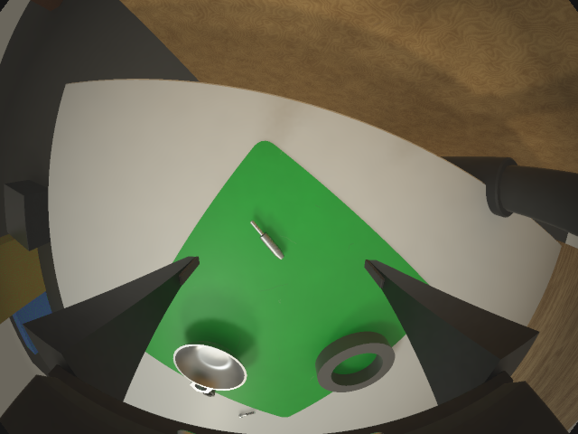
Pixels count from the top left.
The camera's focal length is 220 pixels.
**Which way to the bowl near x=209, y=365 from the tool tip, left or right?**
Left

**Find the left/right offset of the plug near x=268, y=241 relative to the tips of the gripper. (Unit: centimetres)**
Left 1.4 cm

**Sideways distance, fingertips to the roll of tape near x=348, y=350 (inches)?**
Right 3.1 in

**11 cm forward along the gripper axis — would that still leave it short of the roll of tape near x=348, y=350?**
No

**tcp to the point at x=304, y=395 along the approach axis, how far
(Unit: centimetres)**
8.2 cm

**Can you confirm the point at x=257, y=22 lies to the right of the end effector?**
No

